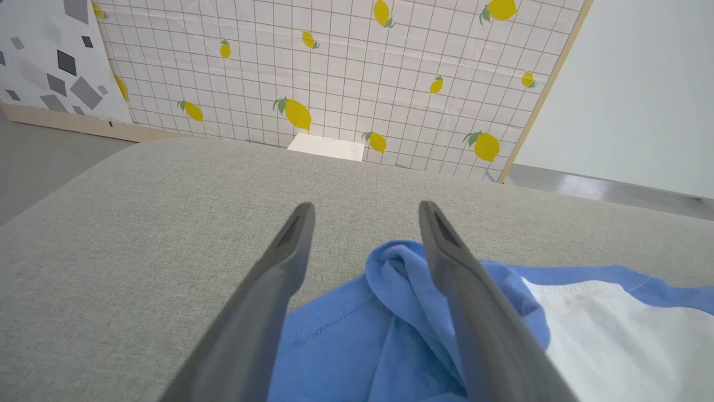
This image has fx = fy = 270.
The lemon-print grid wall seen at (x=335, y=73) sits 772 millimeters from the camera.
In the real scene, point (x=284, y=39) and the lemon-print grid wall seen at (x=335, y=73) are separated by 161 millimeters, point to point.
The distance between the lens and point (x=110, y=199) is 259 millimeters.
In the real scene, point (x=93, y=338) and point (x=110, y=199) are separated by 154 millimeters, point to point.
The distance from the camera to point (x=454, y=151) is 874 millimeters.
